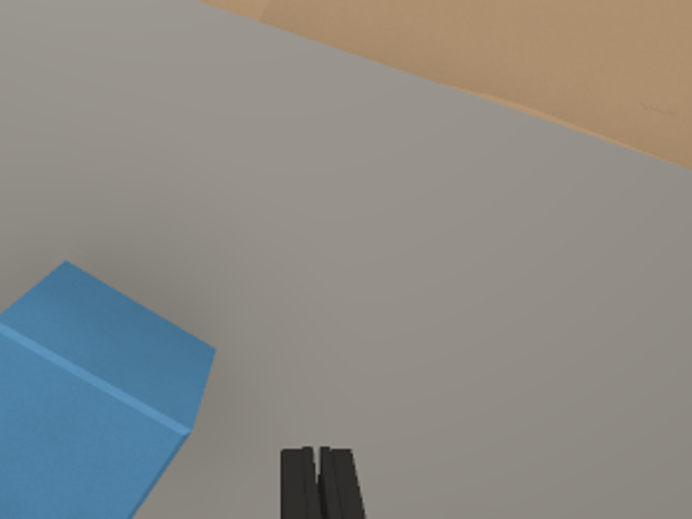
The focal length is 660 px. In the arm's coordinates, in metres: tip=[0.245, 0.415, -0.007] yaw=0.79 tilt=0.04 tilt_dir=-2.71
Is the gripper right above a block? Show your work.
Block: pixel (68, 417)
Where the gripper would land: (308, 347)
Offset right in the picture ~ -0.046 m
Offset up in the picture ~ 0.004 m
Picture right, in the arm's axes = (cos(yaw), sin(yaw)) = (cos(0.79), sin(0.79)) = (0.704, 0.710)
Picture up, in the arm's axes = (-sin(yaw), cos(yaw)) = (-0.710, 0.704)
Move = offset right * picture right + offset up * picture up = -0.046 * (0.704, 0.710) + 0.004 * (-0.710, 0.704) = (-0.035, -0.030) m
Goal = tip + move = (0.245, 0.415) + (-0.035, -0.030) = (0.210, 0.385) m
Length of the move = sqrt((-0.035)**2 + (-0.030)**2) = 0.046 m
Lined up (within 0.02 m)? 0.046 >= 0.02, so no
